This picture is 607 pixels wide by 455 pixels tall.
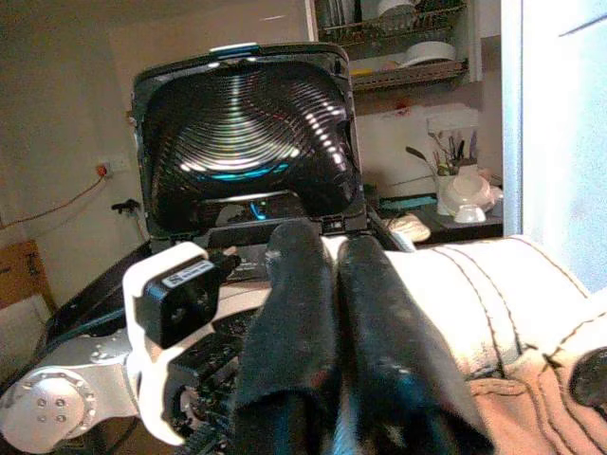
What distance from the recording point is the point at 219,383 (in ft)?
0.686

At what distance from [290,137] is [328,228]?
202 millimetres

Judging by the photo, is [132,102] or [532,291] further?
[132,102]

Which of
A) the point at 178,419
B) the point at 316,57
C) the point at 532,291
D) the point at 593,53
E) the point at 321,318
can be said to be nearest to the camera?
the point at 321,318

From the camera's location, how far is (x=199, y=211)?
812mm

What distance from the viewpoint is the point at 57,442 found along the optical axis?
0.258 meters

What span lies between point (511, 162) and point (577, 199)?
0.262 ft

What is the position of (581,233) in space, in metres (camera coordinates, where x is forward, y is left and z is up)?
(0.302, -0.221, -0.009)

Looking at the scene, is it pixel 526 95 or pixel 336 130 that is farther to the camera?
pixel 336 130

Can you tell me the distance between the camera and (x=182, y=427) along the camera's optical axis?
21.6 cm

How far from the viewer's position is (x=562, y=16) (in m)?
0.292

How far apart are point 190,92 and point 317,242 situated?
778 millimetres

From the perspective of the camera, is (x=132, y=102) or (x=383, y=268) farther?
(x=132, y=102)

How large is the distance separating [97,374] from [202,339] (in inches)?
3.39

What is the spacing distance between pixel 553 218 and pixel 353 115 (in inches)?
19.98

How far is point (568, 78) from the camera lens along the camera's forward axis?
11.75 inches

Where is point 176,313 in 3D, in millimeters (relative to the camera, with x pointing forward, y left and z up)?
(205, 67, -48)

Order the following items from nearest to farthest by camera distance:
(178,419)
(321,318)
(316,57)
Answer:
(321,318) → (178,419) → (316,57)

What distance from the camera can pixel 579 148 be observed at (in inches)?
11.75

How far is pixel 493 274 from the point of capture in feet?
0.316

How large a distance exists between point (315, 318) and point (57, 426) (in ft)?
0.923

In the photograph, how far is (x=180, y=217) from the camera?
818mm

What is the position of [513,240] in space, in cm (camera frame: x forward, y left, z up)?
(10.8, -6.0, -0.5)
